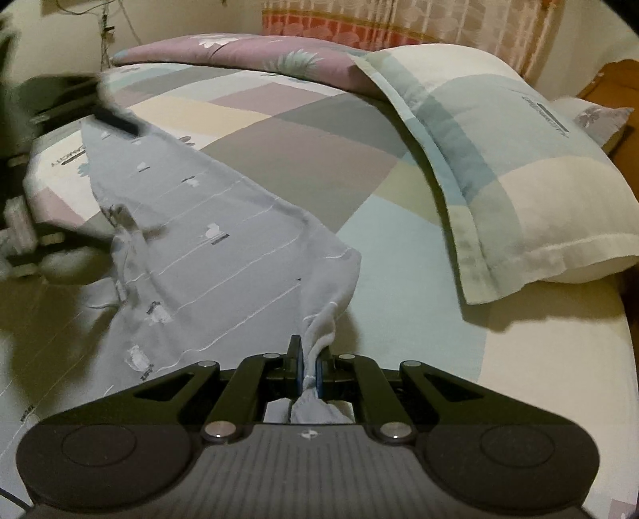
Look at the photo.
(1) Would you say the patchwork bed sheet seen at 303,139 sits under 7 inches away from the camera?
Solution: No
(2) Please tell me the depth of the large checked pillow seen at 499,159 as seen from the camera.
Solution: Close to 26.1 centimeters.
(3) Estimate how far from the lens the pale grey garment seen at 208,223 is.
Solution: 27.7 centimeters or so.
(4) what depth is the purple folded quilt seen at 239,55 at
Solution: Estimated at 73.8 centimeters.
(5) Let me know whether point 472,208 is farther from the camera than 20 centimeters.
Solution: Yes
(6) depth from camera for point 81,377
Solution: It's roughly 15.9 centimeters from the lens.
